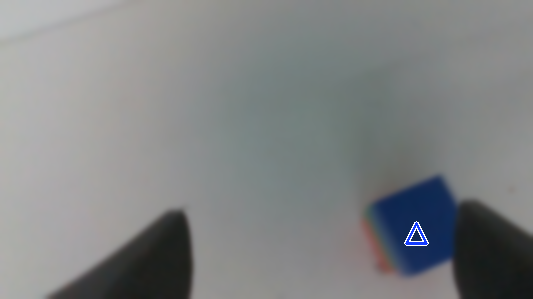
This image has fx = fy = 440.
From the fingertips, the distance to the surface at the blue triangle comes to 169 mm.
